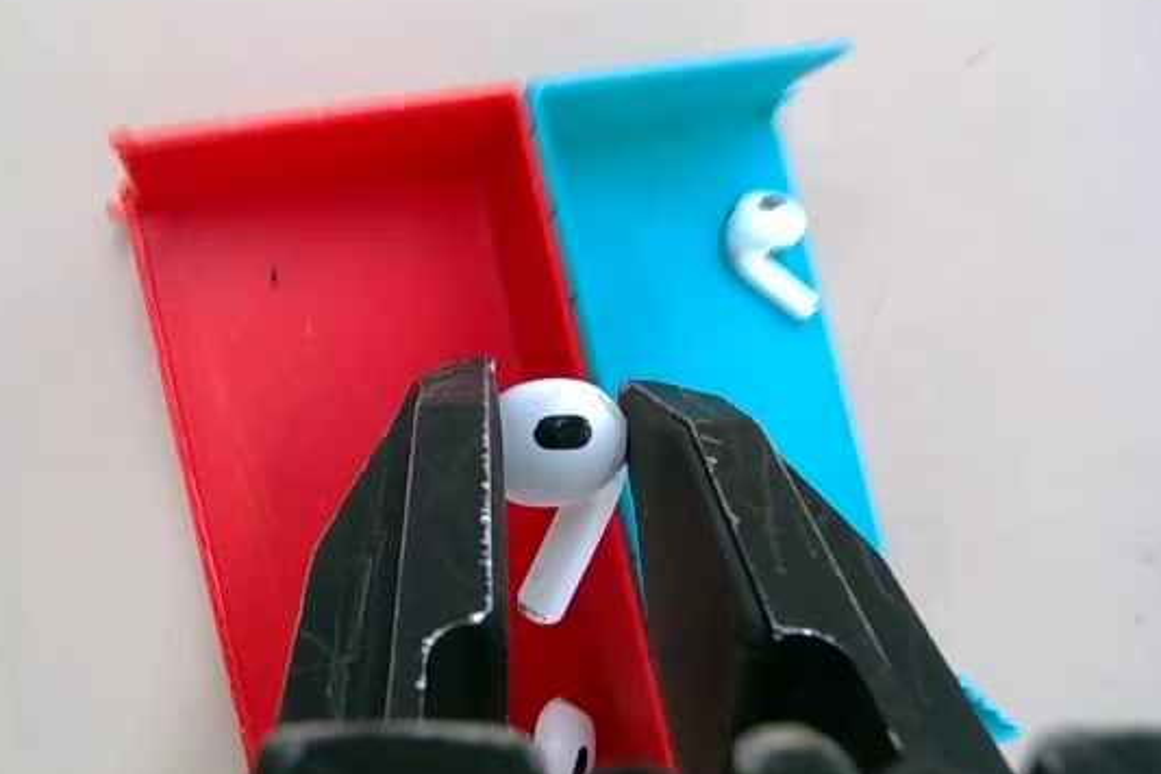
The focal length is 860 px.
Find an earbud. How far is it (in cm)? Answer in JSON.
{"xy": [766, 225], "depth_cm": 18.9}
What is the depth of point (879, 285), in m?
0.21
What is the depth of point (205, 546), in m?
0.16
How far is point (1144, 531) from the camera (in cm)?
22.2
